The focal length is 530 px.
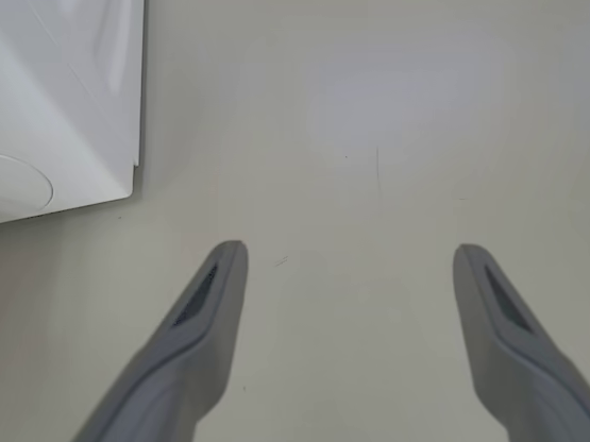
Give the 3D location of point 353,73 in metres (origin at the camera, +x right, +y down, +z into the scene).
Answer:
(0.061, -0.155, 0.536)

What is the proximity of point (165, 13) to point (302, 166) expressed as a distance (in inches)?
11.49

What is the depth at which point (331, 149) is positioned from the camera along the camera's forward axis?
19.58 inches

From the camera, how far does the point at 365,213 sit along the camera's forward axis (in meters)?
0.46

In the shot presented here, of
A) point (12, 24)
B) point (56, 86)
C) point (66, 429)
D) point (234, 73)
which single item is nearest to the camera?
point (12, 24)

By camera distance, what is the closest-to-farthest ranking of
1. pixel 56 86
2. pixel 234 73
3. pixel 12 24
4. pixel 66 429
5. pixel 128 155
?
pixel 12 24, pixel 56 86, pixel 66 429, pixel 128 155, pixel 234 73

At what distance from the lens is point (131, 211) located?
1.662 feet

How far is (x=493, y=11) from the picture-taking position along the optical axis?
21.44 inches

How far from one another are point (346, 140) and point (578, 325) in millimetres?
253

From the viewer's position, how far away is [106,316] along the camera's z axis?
1.518 feet

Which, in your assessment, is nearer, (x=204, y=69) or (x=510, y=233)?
(x=510, y=233)

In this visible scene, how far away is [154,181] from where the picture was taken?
0.52m

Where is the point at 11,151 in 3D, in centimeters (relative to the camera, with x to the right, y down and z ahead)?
(-21.9, -5.4, 41.4)

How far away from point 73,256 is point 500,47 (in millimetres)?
468

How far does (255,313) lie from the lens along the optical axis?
1.433 feet

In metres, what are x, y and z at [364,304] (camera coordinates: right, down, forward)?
(0.056, 0.066, 0.424)

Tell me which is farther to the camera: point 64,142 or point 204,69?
point 204,69

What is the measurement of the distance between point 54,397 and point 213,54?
37.1cm

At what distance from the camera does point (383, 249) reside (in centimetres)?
44.1

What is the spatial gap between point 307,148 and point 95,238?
0.21m

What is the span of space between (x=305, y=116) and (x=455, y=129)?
0.15m

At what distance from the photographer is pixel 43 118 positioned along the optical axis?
1.268 feet
